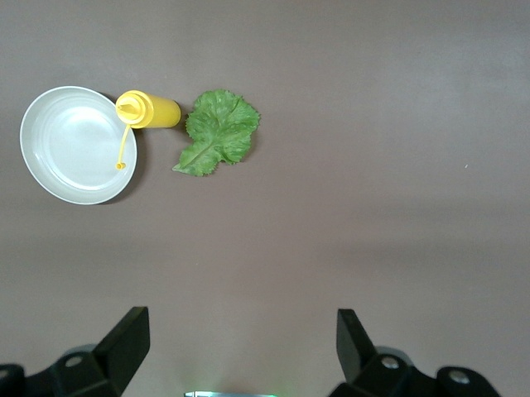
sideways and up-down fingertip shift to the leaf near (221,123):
6 cm left; 14 cm up.
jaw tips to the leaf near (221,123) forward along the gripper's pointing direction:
39 cm.
